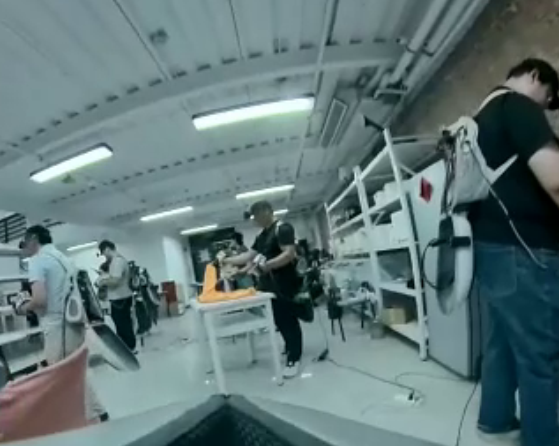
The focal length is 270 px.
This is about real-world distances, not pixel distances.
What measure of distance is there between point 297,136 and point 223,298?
3.036m

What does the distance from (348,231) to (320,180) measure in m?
1.345

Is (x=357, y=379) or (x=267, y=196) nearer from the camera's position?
(x=357, y=379)

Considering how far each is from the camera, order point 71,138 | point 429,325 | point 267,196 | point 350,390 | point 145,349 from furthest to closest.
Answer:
1. point 267,196
2. point 145,349
3. point 71,138
4. point 429,325
5. point 350,390

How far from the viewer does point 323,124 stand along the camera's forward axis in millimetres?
3650

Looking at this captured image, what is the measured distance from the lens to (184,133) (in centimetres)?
342.1

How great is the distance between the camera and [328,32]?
88.52 inches

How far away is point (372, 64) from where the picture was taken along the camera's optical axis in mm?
2458

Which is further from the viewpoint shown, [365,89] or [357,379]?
[365,89]

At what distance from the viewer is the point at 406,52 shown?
206.4 centimetres

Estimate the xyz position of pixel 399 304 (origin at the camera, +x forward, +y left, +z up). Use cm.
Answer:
(291.8, -140.3, -88.8)

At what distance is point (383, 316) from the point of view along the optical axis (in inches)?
112.07

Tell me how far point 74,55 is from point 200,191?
3335 mm

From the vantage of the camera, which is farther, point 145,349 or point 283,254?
point 145,349

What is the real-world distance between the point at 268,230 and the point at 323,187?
9.787ft

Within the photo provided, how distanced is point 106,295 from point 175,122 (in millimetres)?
2611

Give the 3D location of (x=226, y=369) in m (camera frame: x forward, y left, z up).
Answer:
(2.469, 0.521, -1.526)

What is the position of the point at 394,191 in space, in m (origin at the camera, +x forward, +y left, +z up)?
(2.534, -1.088, 0.316)

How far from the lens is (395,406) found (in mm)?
1455

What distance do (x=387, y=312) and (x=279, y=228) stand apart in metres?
1.549

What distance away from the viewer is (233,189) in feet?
16.283

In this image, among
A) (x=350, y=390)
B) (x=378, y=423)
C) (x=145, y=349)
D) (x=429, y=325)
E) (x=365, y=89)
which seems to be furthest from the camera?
(x=145, y=349)

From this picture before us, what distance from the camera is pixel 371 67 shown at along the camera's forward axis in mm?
2781
